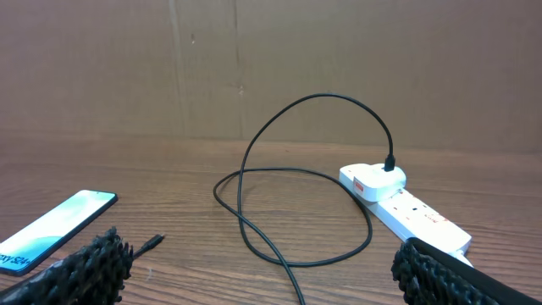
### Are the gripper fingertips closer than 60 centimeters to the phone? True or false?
true

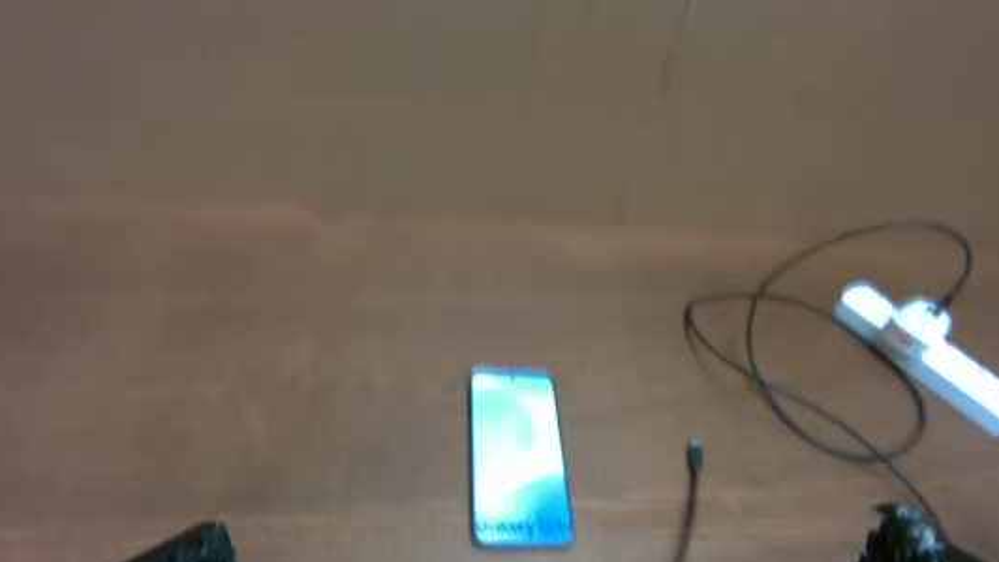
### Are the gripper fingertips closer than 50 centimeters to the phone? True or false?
true

